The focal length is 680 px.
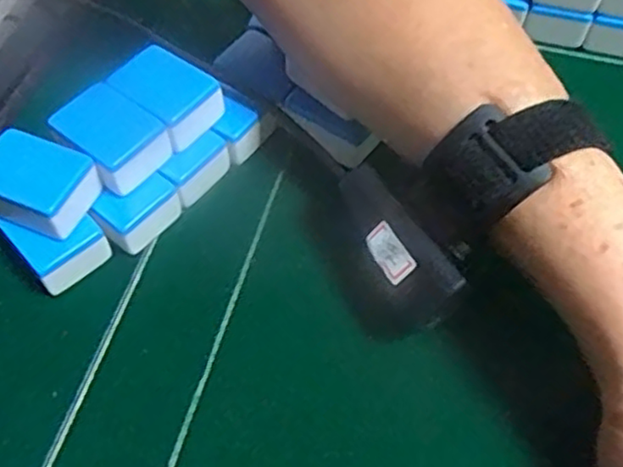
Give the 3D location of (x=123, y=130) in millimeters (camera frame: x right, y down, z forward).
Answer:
(-84, -46, 300)

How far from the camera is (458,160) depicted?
0.817 feet

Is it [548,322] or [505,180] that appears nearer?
[505,180]

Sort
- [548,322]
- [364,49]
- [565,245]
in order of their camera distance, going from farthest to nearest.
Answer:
[548,322] > [364,49] > [565,245]

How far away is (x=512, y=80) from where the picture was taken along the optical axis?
249 millimetres

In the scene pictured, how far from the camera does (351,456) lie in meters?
0.276

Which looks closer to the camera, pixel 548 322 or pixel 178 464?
pixel 178 464

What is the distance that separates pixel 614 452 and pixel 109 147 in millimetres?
231

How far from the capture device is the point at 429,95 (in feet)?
0.844

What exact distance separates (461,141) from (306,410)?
4.99 inches

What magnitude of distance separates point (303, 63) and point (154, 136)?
0.074 metres

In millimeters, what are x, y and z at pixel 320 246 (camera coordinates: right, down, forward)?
(4, 6, 323)

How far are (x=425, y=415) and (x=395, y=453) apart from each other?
0.82 inches

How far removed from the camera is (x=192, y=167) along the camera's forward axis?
32.1 cm

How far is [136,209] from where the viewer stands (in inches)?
12.09

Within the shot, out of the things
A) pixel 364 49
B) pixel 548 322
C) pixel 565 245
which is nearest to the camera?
pixel 565 245

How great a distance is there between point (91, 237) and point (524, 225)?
0.600 feet

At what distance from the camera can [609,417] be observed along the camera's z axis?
0.239m

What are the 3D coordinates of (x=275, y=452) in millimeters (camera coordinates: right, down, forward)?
(-15, 89, 274)

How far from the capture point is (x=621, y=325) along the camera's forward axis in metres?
0.227

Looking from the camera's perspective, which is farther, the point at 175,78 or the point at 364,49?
the point at 175,78

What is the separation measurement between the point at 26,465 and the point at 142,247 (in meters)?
0.105

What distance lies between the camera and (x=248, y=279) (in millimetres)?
316
